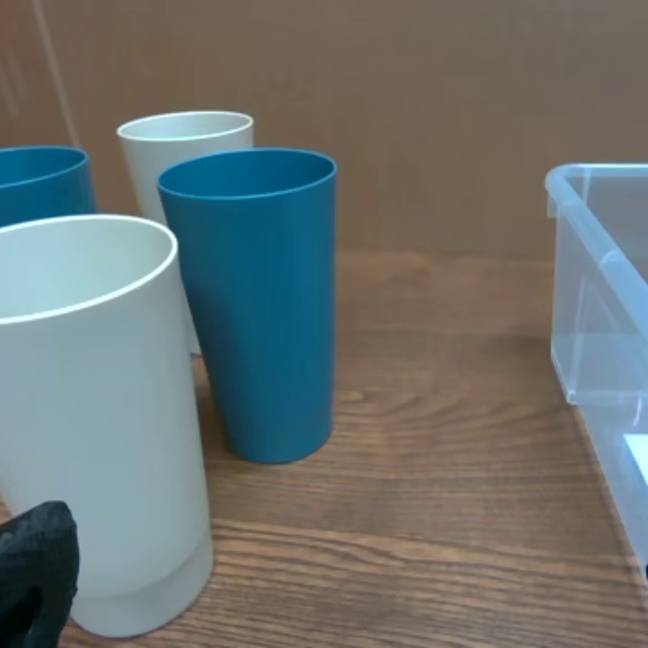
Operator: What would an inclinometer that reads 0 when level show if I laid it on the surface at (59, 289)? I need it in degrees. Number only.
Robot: 80
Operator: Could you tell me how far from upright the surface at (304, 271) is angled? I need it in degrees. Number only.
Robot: 5
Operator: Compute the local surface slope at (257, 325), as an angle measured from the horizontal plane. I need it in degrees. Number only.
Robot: 85
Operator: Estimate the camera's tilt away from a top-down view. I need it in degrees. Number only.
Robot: 60
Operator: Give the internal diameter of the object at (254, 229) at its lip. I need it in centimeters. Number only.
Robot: 8.6
